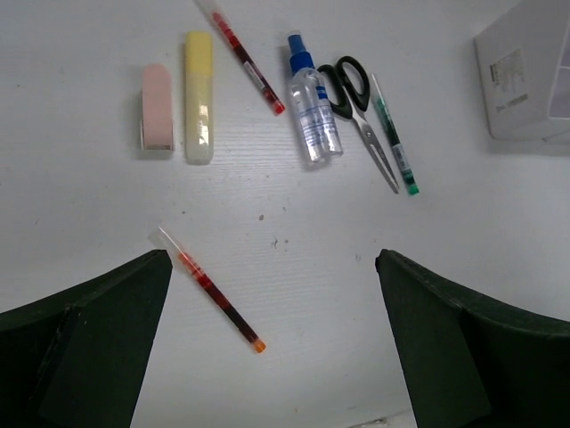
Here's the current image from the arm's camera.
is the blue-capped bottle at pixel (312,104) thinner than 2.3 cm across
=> no
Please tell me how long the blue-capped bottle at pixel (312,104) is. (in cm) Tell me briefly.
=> About 12.9 cm, I think.
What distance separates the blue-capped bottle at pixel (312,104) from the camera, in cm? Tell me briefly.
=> About 33.0 cm.
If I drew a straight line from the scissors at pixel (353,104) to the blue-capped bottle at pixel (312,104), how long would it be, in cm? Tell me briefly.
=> Around 6.5 cm.
